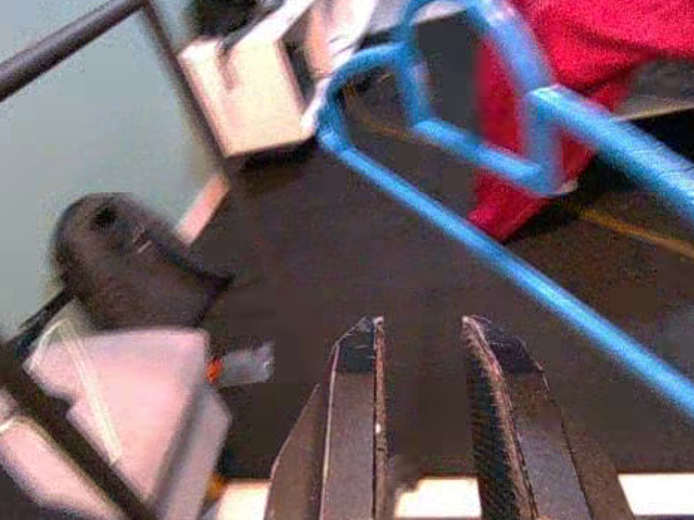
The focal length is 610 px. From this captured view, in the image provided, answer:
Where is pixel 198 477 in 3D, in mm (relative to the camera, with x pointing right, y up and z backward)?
(-235, -346, -967)

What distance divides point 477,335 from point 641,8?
1.312 m

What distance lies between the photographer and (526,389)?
82 mm

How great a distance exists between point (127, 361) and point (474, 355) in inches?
36.83

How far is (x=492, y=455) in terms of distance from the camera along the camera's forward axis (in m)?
0.081

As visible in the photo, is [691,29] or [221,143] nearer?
[221,143]

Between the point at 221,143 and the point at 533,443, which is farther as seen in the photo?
the point at 221,143

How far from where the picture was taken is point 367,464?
71 mm

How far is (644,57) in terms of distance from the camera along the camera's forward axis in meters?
1.139

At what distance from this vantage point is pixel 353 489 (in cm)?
6.9

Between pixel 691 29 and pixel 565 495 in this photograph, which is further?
pixel 691 29

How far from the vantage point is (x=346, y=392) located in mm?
81

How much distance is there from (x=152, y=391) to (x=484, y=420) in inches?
34.31

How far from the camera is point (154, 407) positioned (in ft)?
2.830

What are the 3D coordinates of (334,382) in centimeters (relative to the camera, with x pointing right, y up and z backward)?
(-0.2, -1.7, -8.3)

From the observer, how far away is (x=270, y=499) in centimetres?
6.9
